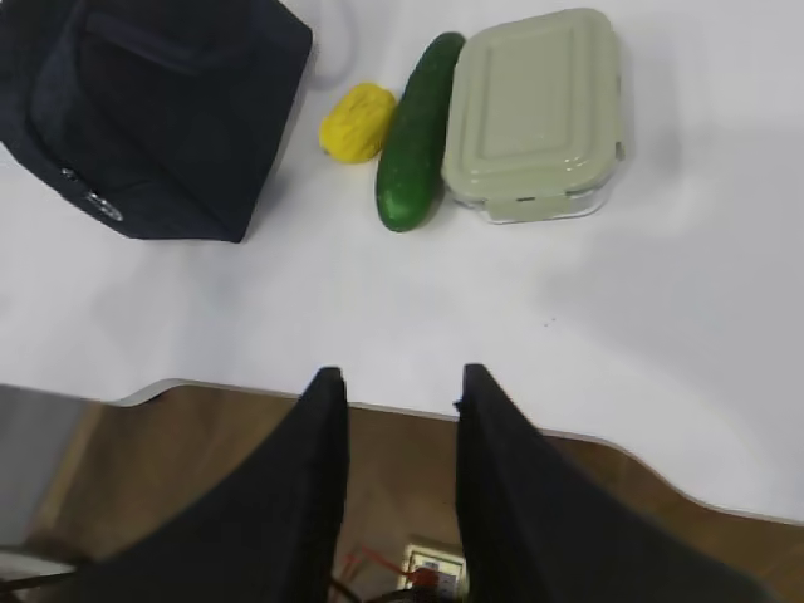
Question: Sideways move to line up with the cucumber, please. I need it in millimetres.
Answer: Right 19 mm.

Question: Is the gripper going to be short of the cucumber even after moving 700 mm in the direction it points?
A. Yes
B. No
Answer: B

